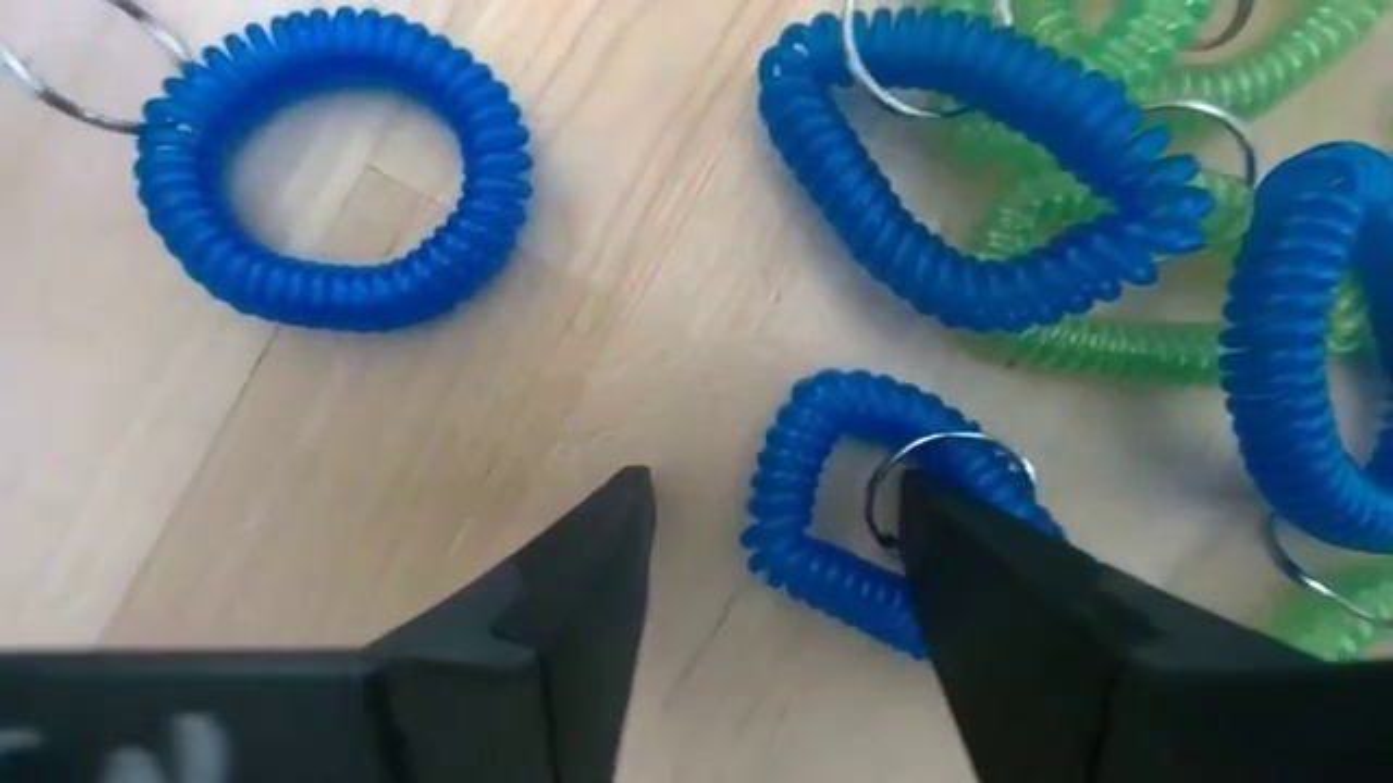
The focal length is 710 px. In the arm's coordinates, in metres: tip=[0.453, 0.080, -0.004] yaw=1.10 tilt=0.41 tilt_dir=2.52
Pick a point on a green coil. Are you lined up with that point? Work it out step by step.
Green coil: at (1111, 346)
Where the gripper would land: (764, 512)
Error right in the picture ~ 0.045 m
Error up in the picture ~ 0.024 m
Picture right, in the arm's axes = (cos(yaw), sin(yaw)) = (cos(1.10), sin(1.10)) = (0.454, 0.891)
Picture up, in the arm's axes = (-sin(yaw), cos(yaw)) = (-0.891, 0.454)
Move = error right * picture right + error up * picture up = 0.045 * (0.454, 0.891) + 0.024 * (-0.891, 0.454) = (-0.001, 0.051) m
New position = tip + move = (0.453, 0.080) + (-0.001, 0.051) = (0.452, 0.131) m
Length of the move = sqrt((-0.001)**2 + 0.051**2) = 0.051 m
Lined up (within 0.02 m)? 0.051 >= 0.02, so no
